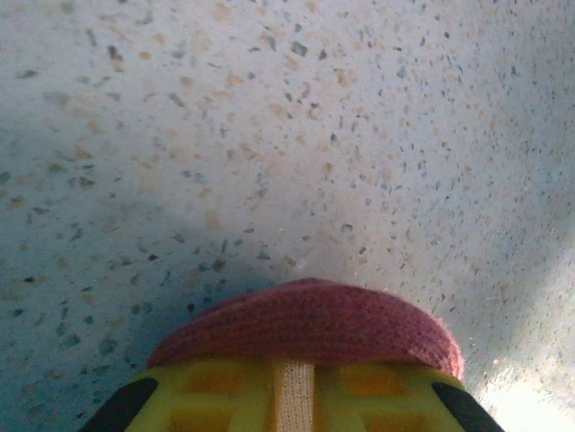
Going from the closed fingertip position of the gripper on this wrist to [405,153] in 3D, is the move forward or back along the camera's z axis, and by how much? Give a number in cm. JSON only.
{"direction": "forward", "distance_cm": 2.5}

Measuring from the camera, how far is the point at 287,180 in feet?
0.307

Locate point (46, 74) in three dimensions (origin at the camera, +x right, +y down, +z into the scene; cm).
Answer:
(-4.4, -2.6, 6.3)

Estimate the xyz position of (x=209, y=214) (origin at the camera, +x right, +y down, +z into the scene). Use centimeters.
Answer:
(-1.8, 0.0, 8.3)

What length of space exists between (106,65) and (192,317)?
58mm

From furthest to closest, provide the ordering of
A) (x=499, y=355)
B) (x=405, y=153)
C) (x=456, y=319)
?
(x=499, y=355)
(x=456, y=319)
(x=405, y=153)

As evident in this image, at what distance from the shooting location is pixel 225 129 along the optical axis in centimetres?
8.2

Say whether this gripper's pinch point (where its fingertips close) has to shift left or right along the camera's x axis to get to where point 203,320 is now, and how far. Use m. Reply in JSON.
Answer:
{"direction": "left", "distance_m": 0.020}

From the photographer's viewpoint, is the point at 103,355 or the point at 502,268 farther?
the point at 502,268

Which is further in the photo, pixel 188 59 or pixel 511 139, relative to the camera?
pixel 511 139

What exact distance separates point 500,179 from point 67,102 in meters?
0.163

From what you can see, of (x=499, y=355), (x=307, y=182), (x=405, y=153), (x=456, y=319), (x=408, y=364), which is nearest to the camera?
(x=408, y=364)

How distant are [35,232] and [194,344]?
0.038 metres

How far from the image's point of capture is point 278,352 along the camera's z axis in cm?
7.4

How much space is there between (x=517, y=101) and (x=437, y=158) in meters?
0.062

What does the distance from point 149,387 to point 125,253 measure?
28mm

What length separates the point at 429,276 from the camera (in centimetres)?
13.4

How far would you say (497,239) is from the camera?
0.160 m

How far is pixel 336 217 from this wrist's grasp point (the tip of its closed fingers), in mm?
38

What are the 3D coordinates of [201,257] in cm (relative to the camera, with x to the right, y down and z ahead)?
(-2.0, 1.0, 8.3)

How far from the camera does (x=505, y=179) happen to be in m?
0.156

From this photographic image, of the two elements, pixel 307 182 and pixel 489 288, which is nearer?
pixel 307 182

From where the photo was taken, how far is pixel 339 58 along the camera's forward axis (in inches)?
3.85

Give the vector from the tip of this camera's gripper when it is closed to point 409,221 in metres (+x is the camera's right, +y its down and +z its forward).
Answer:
(0.042, -0.032, 0.030)

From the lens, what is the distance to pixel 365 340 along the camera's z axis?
73 millimetres

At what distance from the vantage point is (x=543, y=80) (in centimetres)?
16.3
